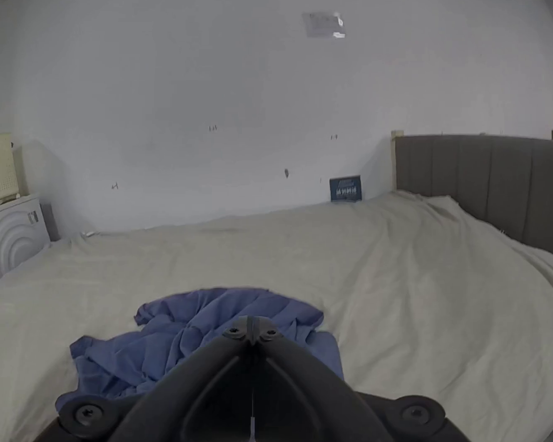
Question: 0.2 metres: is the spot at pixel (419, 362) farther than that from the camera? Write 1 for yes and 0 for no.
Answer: 1

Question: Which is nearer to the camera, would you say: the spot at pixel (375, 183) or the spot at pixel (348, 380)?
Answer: the spot at pixel (348, 380)

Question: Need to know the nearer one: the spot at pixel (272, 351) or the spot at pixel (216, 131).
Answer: the spot at pixel (272, 351)

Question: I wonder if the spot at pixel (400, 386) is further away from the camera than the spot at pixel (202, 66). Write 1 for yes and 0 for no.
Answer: 0

